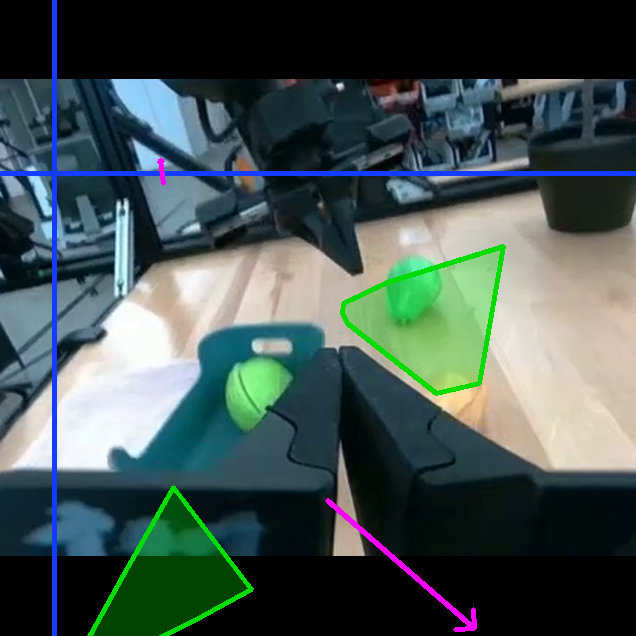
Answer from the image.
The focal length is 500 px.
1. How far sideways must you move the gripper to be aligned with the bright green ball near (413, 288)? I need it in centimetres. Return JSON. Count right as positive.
{"right_cm": 9.9}
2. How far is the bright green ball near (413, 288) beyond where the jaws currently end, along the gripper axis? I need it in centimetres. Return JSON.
{"value_cm": 31.1}
